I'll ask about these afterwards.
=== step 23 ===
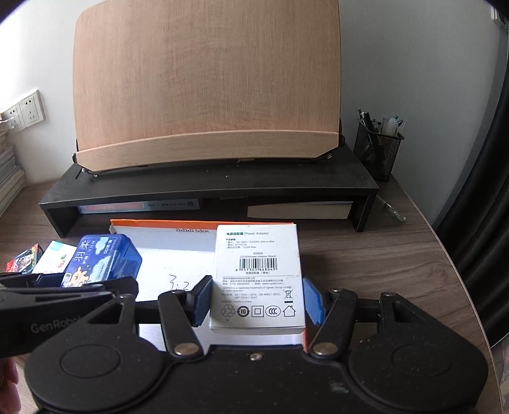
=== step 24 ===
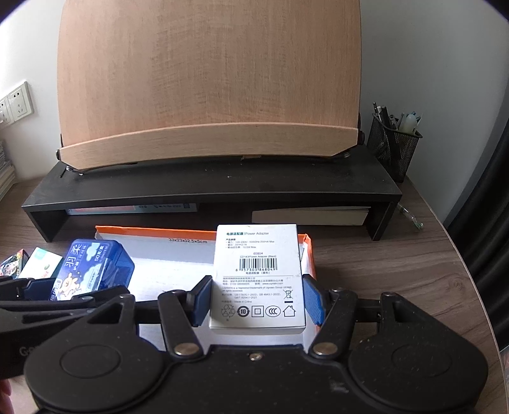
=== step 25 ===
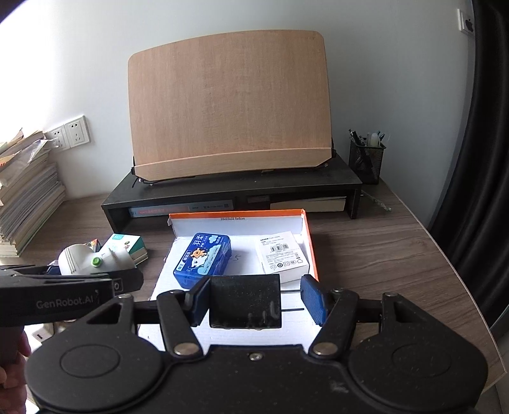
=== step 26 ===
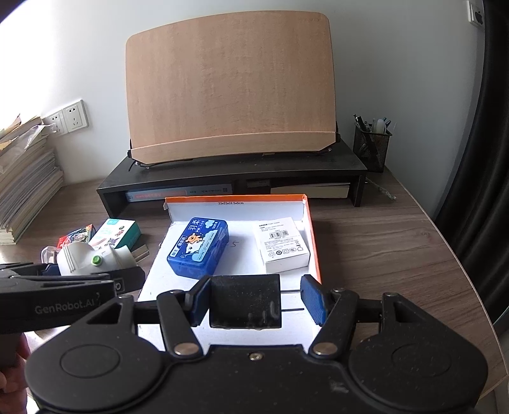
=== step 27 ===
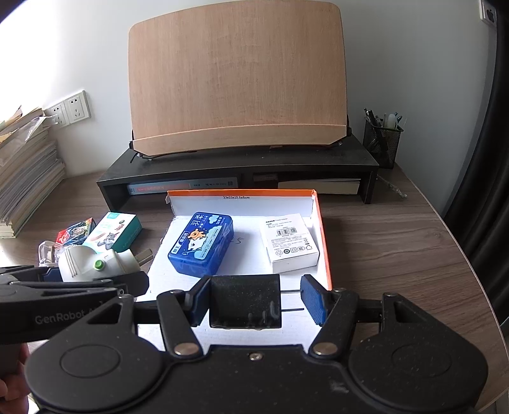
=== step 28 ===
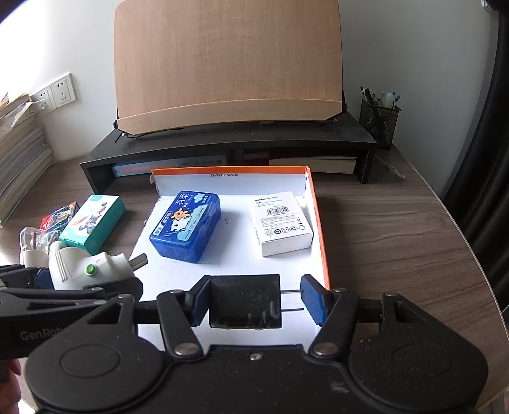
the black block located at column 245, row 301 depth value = 124 millimetres
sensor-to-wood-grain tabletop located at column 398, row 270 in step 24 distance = 240 millimetres
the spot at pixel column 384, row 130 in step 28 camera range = 417 millimetres
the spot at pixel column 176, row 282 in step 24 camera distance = 228 millimetres
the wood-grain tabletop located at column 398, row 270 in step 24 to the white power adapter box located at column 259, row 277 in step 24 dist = 198 millimetres
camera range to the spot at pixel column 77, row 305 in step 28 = 84 millimetres
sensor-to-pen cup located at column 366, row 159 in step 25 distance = 490 millimetres
